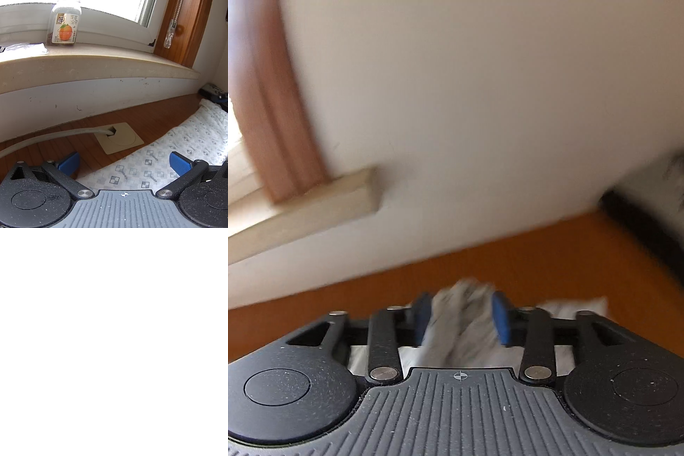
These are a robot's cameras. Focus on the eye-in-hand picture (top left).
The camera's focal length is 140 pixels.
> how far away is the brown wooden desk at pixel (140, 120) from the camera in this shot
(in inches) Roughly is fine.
Looks like 10 in.
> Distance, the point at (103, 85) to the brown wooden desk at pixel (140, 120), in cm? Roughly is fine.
roughly 10 cm
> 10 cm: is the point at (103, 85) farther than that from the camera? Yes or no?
Yes
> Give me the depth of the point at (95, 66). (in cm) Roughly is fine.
Roughly 14 cm.
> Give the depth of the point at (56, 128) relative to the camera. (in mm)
About 193 mm from the camera.
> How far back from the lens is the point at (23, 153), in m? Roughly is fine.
Roughly 0.14 m.
